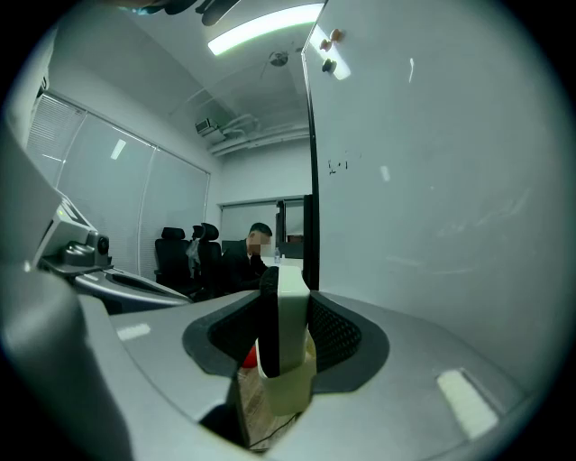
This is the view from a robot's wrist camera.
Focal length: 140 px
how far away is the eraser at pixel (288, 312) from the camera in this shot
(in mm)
It's roughly 86 mm from the lens.
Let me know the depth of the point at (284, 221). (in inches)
Maybe 94.1 in.
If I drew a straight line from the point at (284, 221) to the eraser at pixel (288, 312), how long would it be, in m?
I'd say 2.314 m.
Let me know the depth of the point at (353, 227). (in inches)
I'd say 5.5 in.
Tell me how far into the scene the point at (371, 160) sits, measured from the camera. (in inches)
Roughly 4.3 in.
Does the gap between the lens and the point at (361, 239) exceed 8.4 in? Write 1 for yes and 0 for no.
0
